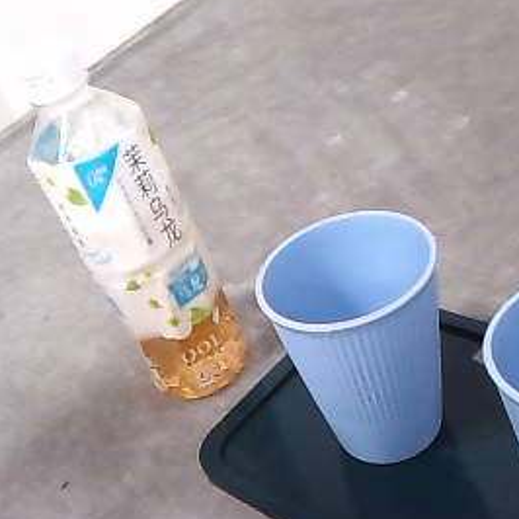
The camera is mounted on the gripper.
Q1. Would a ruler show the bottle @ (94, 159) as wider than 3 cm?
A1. Yes

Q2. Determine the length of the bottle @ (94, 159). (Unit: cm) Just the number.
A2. 19.8

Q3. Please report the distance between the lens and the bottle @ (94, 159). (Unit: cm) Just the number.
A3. 40.4

